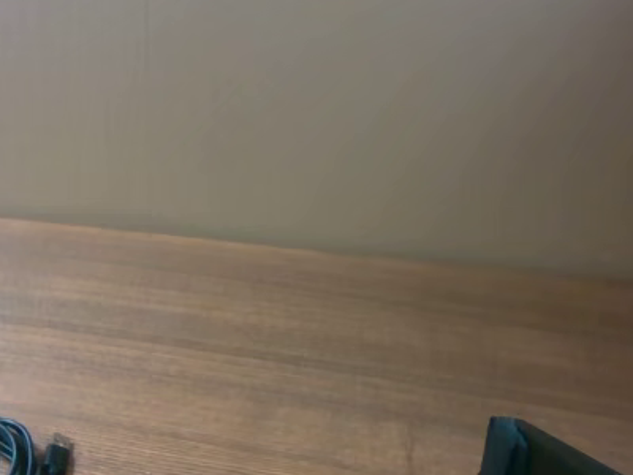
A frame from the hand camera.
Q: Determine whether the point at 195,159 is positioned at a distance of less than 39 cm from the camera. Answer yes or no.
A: No.
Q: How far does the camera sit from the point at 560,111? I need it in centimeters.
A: 59.0 cm.
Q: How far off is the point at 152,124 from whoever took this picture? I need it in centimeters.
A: 59.8 cm.
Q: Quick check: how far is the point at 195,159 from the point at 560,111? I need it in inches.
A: 16.1 in.
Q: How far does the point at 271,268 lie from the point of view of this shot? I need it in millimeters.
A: 577 mm.
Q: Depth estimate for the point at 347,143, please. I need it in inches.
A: 23.9 in.
